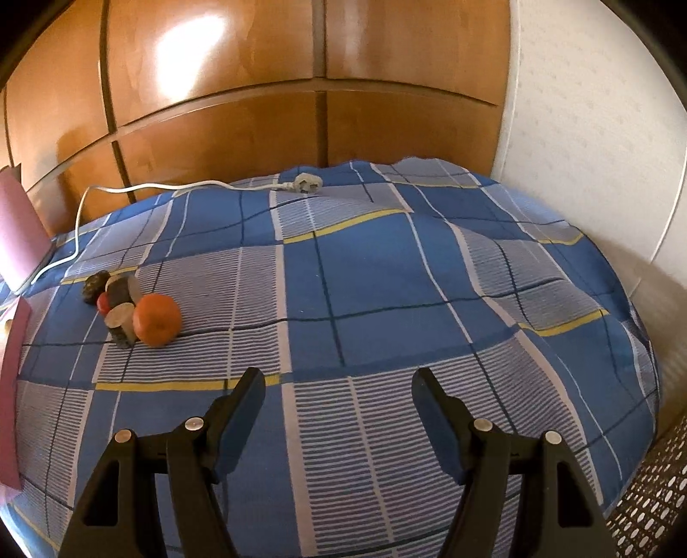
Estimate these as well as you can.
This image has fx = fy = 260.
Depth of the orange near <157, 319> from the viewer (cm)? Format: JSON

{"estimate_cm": 15.4}

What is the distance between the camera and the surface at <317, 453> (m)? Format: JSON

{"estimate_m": 0.122}

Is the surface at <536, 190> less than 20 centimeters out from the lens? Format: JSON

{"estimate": false}

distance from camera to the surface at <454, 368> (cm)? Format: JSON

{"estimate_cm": 16.0}

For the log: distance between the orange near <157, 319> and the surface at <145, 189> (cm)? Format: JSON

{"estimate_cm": 38.8}

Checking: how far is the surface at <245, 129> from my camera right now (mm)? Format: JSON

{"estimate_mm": 352}

